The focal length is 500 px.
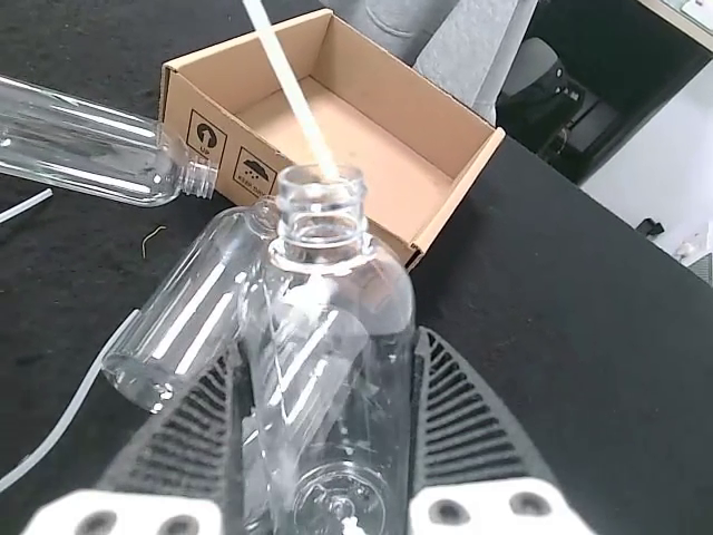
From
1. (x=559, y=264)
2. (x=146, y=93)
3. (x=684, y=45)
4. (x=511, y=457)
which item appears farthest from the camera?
(x=684, y=45)

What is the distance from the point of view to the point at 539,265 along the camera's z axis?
0.34 metres

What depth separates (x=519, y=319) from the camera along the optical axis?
30.5 centimetres

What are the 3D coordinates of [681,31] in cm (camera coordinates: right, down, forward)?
(80.5, -55.8, 122.1)

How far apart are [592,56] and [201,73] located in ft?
4.42

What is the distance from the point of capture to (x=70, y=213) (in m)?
0.23

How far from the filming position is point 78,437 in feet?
0.60

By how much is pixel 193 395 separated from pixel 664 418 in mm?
301

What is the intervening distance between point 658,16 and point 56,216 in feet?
4.73

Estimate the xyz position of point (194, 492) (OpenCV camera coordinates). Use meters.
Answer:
(-0.026, 0.038, 0.085)

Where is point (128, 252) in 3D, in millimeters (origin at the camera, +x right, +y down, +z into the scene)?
(-101, -4, 234)

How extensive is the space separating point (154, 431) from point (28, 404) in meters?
0.12

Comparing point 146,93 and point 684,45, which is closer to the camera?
point 146,93

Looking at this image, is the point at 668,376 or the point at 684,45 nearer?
the point at 668,376

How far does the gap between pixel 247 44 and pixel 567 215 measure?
0.870 ft

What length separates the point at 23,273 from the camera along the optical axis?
210 mm

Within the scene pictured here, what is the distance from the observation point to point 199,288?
21.0cm

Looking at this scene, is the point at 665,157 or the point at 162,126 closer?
the point at 162,126

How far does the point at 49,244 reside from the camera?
0.22m

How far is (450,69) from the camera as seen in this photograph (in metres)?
0.56

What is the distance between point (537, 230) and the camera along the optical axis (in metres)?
0.37

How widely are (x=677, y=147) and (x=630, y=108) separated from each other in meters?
0.16

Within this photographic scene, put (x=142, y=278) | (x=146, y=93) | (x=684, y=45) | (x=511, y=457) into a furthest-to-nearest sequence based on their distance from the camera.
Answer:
(x=684, y=45) → (x=146, y=93) → (x=142, y=278) → (x=511, y=457)
